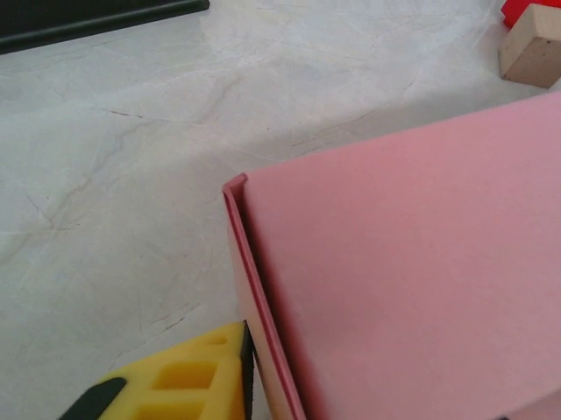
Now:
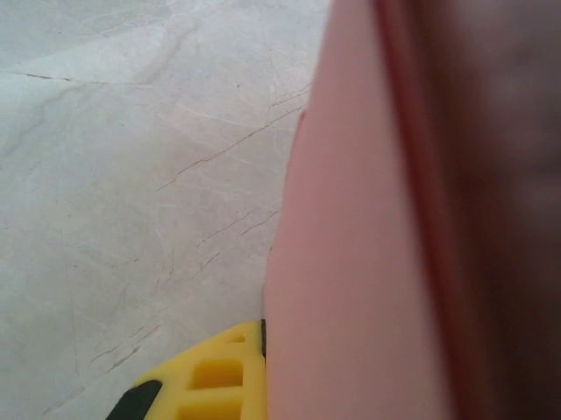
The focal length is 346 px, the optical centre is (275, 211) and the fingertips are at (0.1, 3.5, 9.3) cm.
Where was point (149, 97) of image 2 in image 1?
[200, 134]
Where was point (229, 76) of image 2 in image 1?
[261, 120]
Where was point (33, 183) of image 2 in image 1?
[113, 193]
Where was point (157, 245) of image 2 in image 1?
[200, 245]
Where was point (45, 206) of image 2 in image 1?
[121, 210]
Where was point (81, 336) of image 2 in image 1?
[144, 305]
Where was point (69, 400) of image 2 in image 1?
[135, 349]
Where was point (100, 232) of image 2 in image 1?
[160, 233]
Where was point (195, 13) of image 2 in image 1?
[238, 69]
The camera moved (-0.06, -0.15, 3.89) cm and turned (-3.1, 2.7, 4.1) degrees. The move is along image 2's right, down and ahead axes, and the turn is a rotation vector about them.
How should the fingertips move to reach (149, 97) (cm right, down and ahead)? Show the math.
In image 1: (200, 134)
Lens distortion: small
With the camera's turn undone = (200, 134) rotated by (3.1, -2.7, -4.1) degrees = (175, 119)
Shift in x = 175 - 149 = 26 px
Pixels from centre = 175 - 275 = -100 px
Depth = (focal length * move right - pixels from centre * move ahead) / shift = (346 * (-0.06) - (-100) * 3.89) / 26 = (-20.76 - (-389)) / 26 = 368.24 / 26 = 14.2 cm
Right of the camera = (x - centre x) * depth / focal length = (149 - 275) * 14.2 / 346 = -5.2 cm
Down from the camera = (y - centre y) * depth / focal length = (97 - 211) * 14.2 / 346 = -4.7 cm
Offset = (right, down, depth) - fingertips = (-5.2, -4.7, 14.2) - (0.1, 3.5, 9.3) = (-5.3, -8.2, 4.9) cm
Would closing now pinch that exact spot? no
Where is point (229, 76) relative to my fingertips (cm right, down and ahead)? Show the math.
In image 1: (261, 120)
Lens distortion: small
With the camera's turn undone = (261, 120) rotated by (3.1, -2.7, -4.1) degrees = (237, 101)
Shift in y = 101 - 76 = 25 px
Pixels from centre = 101 - 211 = -110 px
Depth = (focal length * move down - pixels from centre * move ahead) / shift = (346 * (-0.15) - (-110) * 3.89) / 25 = (-51.9 - (-427.9)) / 25 = 376 / 25 = 15.0 cm
Right of the camera = (x - centre x) * depth / focal length = (229 - 275) * 15.0 / 346 = -2.0 cm
Down from the camera = (y - centre y) * depth / focal length = (76 - 211) * 15.0 / 346 = -5.9 cm
Offset = (right, down, depth) - fingertips = (-2.0, -5.9, 15.0) - (0.1, 3.5, 9.3) = (-2.1, -9.4, 5.7) cm
Would closing now pinch that exact spot? no
